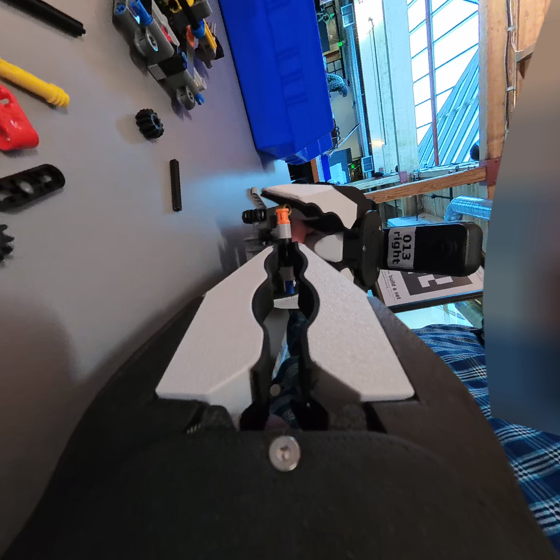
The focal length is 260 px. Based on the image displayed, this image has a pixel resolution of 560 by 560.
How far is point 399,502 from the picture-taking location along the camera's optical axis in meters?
0.044

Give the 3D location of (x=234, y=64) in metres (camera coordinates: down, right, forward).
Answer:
(-0.262, -0.055, 0.307)

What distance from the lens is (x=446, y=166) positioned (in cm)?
467.2

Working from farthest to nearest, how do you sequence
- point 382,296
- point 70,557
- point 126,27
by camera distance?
point 382,296, point 126,27, point 70,557

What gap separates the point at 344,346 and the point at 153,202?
11.7 centimetres

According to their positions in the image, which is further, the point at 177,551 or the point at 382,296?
the point at 382,296

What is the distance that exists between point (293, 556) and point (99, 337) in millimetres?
89

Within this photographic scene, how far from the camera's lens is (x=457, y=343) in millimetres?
308

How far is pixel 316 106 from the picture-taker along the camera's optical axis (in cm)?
29.8

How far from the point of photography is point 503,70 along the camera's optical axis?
301.3cm

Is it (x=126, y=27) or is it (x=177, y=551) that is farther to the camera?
(x=126, y=27)

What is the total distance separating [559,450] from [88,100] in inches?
12.84

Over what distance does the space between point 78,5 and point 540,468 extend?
0.348 m

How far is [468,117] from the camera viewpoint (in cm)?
431.2

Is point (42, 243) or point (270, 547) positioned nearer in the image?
point (270, 547)

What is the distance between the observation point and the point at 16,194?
0.246ft

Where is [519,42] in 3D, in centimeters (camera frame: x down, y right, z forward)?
(-276.7, 279.0, 286.7)

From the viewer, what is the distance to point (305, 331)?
0.263ft

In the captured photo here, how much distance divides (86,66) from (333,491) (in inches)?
6.49

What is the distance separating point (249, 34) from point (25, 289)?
358 mm

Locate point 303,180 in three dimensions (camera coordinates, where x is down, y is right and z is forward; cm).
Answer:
(-74.7, 17.9, 190.9)

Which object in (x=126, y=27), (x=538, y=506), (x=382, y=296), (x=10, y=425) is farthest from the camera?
(x=382, y=296)

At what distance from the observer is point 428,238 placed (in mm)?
224
